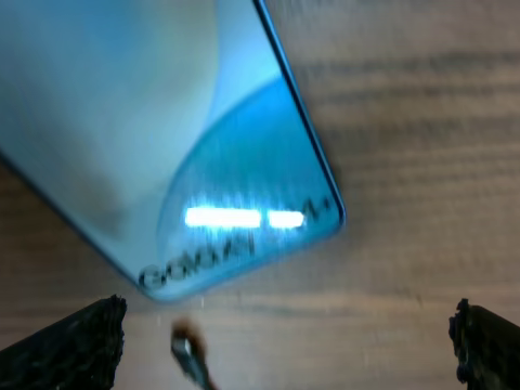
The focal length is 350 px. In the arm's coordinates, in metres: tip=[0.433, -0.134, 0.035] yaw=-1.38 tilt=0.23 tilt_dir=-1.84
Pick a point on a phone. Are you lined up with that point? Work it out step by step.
Phone: at (129, 98)
Where the gripper would land: (271, 246)
Offset right in the image ≈ -0.034 m
Offset up in the image ≈ 0.054 m
Image right, in the arm's axes = (cos(yaw), sin(yaw)) = (cos(-1.38), sin(-1.38)) = (0.190, -0.982)
Image up, in the arm's axes = (-sin(yaw), cos(yaw)) = (0.982, 0.190)
Move = offset right × image right + offset up × image up = -0.034 × (0.190, -0.982) + 0.054 × (0.982, 0.190) = (0.047, 0.044) m
Target = tip + move = (0.433, -0.134) + (0.047, 0.044) = (0.480, -0.090) m
Length of the move = √(0.047² + 0.044²) = 0.064 m
Lined up (within 0.02 m)? 0.064 ≥ 0.02, so no
